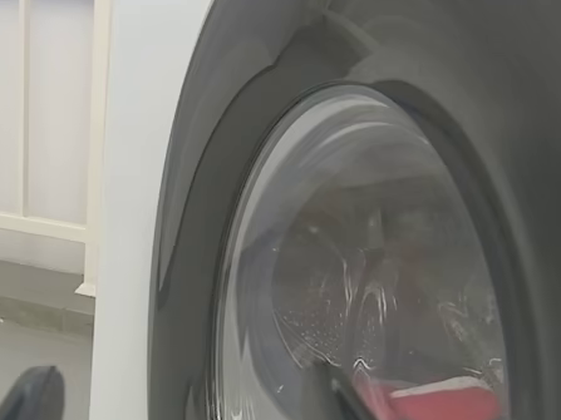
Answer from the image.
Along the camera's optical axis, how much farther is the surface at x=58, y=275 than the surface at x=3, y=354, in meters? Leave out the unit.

0.32

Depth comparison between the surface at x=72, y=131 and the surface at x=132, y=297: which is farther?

surface at x=72, y=131

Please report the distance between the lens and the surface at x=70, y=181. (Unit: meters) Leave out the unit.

1.45

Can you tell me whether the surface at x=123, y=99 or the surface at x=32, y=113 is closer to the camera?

surface at x=123, y=99

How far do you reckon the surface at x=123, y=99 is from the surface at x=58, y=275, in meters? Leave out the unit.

1.22

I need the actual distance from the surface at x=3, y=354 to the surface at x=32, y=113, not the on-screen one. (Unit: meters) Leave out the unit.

0.57

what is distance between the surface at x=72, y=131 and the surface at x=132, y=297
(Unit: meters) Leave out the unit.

0.99

